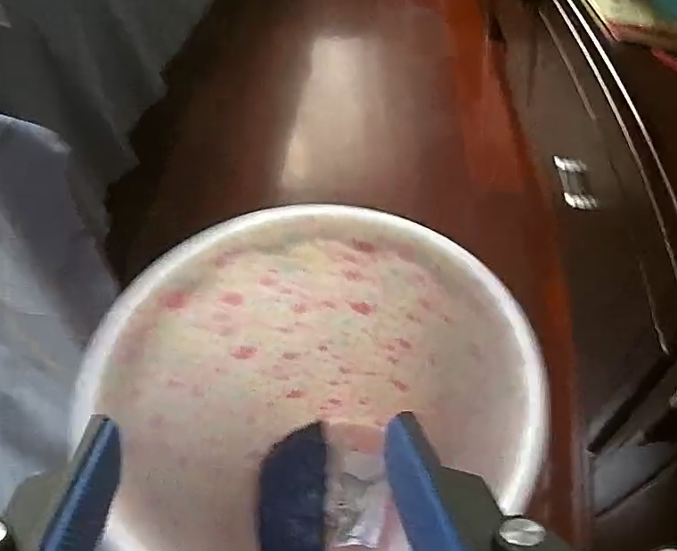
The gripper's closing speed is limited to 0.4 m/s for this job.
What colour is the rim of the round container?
White
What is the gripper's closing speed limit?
0.4 m/s
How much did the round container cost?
Can't tell from the photo
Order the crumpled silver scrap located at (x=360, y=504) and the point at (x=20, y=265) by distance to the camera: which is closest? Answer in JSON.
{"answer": "point at (x=20, y=265)"}
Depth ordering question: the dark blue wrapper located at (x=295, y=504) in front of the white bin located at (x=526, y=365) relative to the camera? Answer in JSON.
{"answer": false}
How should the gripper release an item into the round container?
Lower it inside the rim and open the jaws gently so the container doesn't tip.
